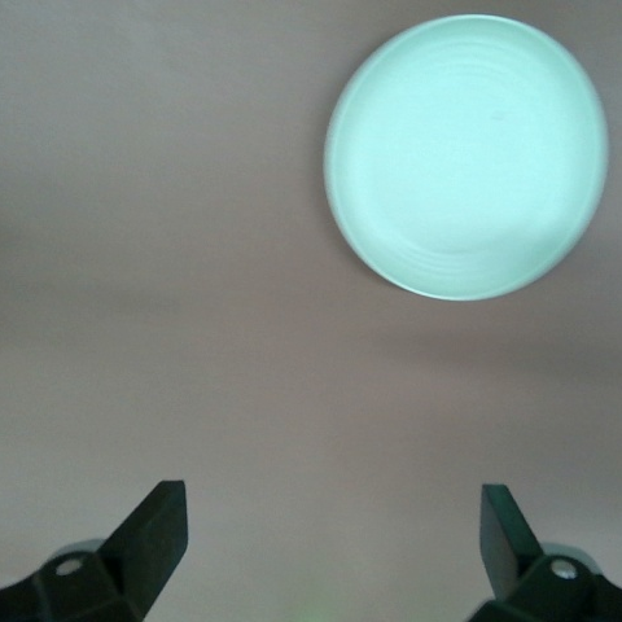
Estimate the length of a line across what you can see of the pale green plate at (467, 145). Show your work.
Actual span ≈ 23.3 cm
Edge pixels: (325, 157), (607, 157)
Span in the image = 607 - 325 = 282 px
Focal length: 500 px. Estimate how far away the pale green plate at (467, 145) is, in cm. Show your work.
Depth = focal length * actual span / span in the image = 500 * 23.3 / 282 = 41.3 cm
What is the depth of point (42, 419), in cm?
52.4
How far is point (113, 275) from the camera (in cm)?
47.0
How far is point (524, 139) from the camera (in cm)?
42.4
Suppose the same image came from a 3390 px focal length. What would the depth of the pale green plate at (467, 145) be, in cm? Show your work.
Depth = focal length * actual span / span in the image = 3390 * 23.3 / 282 = 280.1 cm
